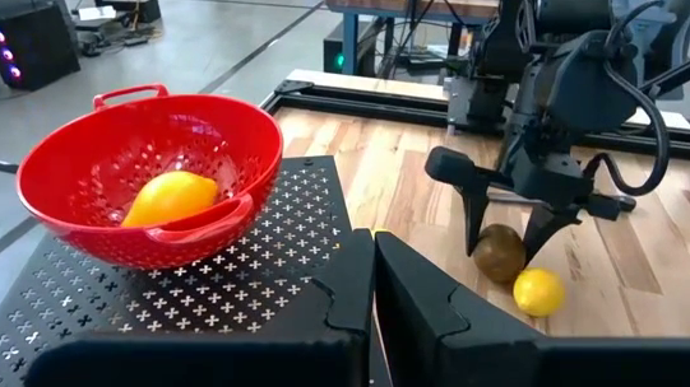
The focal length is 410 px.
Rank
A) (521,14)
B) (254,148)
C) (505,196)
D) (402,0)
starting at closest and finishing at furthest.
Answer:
(254,148) < (521,14) < (505,196) < (402,0)

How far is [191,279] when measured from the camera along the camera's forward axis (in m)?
0.263

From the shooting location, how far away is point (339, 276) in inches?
3.07

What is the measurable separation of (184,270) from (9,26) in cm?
349.0

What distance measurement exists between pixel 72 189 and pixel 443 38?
346.6 cm

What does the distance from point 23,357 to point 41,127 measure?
2.916 m

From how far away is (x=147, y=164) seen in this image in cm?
30.6

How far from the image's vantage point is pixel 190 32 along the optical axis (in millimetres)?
4072

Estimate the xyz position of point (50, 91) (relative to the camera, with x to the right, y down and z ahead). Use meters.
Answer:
(-2.165, -0.754, 2.949)

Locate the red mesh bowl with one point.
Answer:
[152,194]

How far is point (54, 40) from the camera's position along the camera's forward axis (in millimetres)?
3004

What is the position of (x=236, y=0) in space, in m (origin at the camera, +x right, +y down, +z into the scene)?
(-1.366, -2.432, 5.096)

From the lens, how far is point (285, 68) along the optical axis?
3.307m

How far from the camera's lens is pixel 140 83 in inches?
120.53

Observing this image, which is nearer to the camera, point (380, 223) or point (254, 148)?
point (254, 148)

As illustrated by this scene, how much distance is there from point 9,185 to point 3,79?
152.6 cm

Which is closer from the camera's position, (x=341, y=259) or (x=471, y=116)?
(x=341, y=259)

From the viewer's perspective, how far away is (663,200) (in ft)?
1.853
